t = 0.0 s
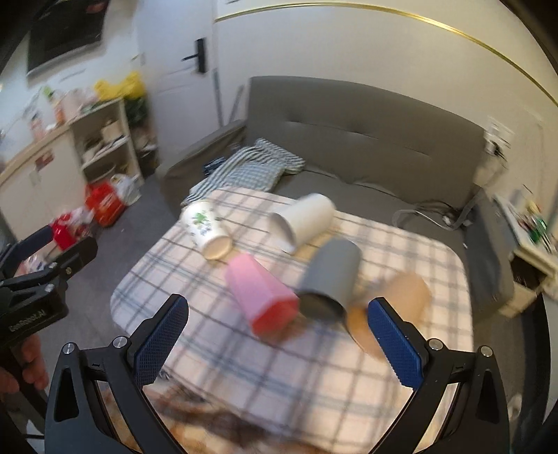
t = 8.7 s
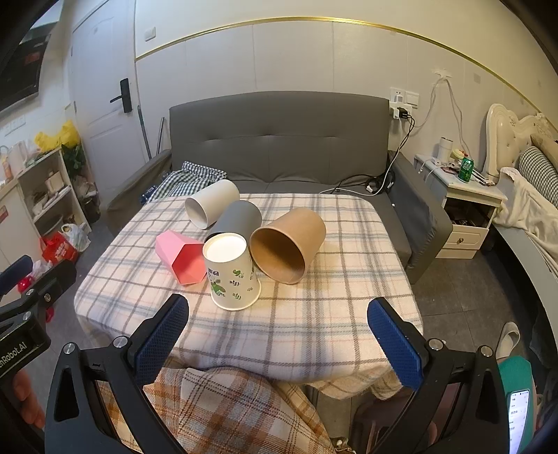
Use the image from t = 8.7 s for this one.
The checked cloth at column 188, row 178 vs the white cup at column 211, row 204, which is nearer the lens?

Should be the white cup.

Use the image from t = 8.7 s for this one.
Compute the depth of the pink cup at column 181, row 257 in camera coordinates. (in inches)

About 10.6 inches.

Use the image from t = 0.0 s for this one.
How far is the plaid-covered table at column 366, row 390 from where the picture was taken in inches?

Approximately 7.5 inches.

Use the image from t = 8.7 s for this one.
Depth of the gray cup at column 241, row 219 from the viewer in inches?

Maybe 12.7 inches.

